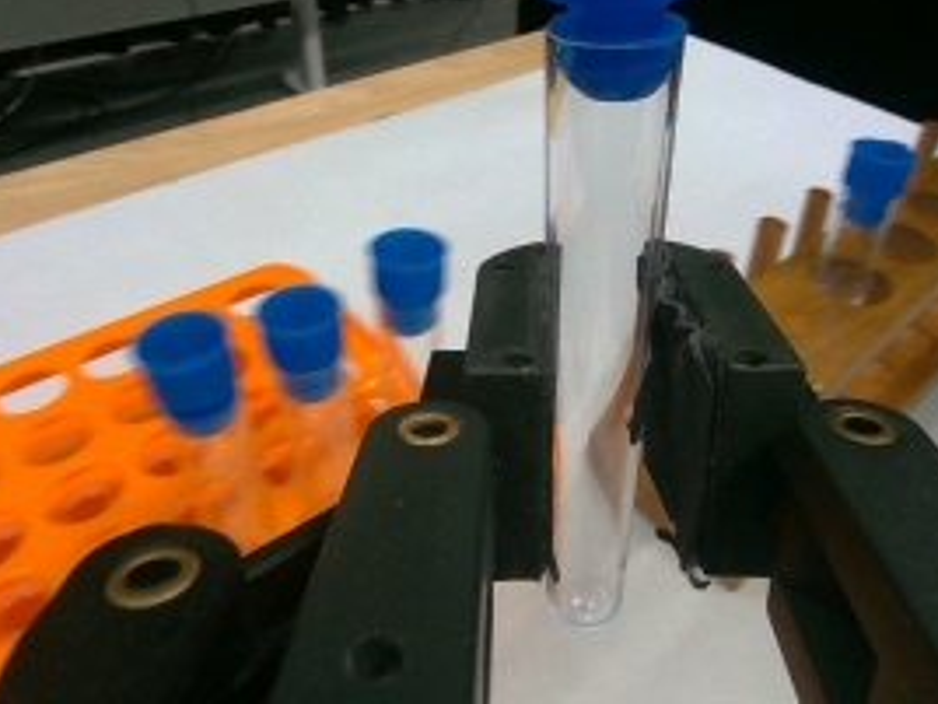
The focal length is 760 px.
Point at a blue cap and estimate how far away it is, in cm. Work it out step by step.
Location: (187, 359)
Edges: (176, 317), (202, 437)
Size in pixels = √((202 - 176)² + (437 - 317)²) = 123 px
Actual size ≈ 2.2 cm
Depth = focal length · actual size / size in pixels = 760 · 2.2 / 123 = 13.6 cm
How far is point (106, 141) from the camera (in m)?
1.668
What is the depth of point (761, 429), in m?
0.075
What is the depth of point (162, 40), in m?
2.051
